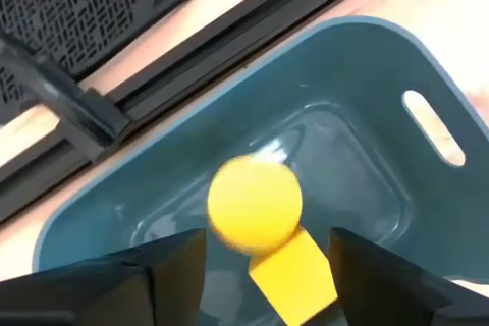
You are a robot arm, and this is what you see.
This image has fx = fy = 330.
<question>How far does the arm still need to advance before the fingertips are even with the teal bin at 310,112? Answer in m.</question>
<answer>Around 0.069 m to go.</answer>
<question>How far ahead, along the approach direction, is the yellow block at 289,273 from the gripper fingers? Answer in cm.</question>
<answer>Estimated 1.8 cm.</answer>
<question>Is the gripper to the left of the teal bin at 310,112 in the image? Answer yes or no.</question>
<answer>yes</answer>
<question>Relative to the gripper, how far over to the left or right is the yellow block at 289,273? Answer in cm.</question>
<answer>For the yellow block at 289,273: 1.1 cm to the right.</answer>
